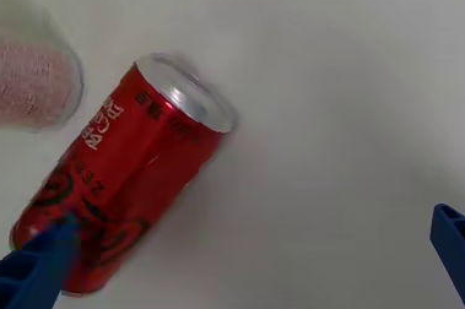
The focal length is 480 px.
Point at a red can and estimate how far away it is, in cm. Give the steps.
Position in the image: (160, 125)
Endpoints: (77, 137), (164, 209)
Size in the image = sqrt((164 - 77)^2 + (209 - 137)^2) = 113 px
Actual size ≈ 4.9 cm
Depth = focal length * actual size / size in the image = 480 * 4.9 / 113 = 20.8 cm
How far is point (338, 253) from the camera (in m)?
0.20
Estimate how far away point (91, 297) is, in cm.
25.0
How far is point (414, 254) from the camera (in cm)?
19.3
